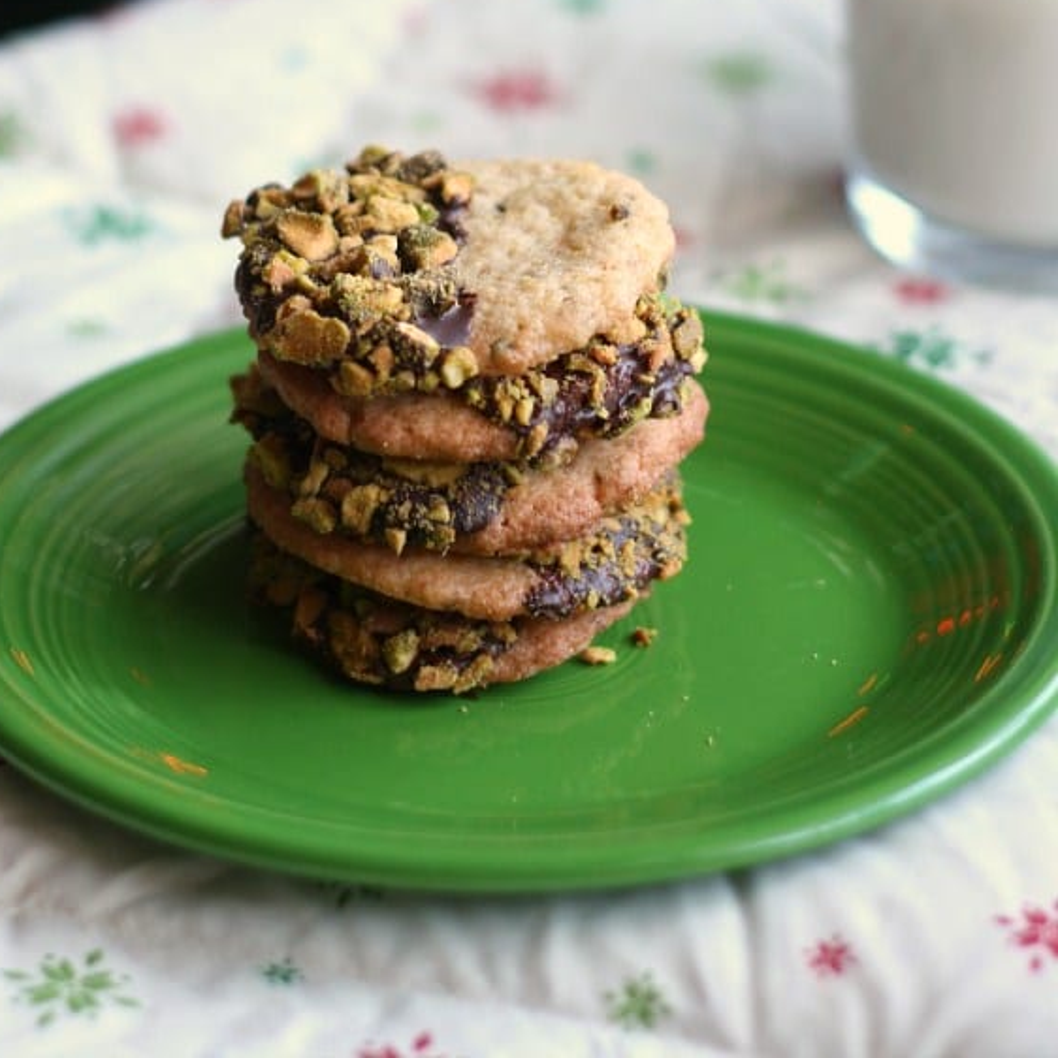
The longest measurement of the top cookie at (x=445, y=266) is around 0.06 m.
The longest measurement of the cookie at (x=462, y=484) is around 0.06 m.
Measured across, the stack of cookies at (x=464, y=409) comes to 0.07 m.
